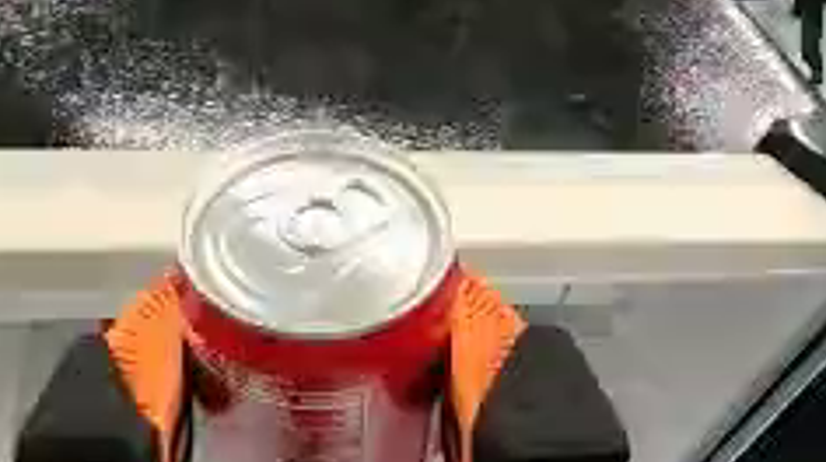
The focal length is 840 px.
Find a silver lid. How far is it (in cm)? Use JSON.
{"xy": [313, 229], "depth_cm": 17.1}
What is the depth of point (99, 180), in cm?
30.9
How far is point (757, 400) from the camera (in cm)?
42.5
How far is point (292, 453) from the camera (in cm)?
18.1
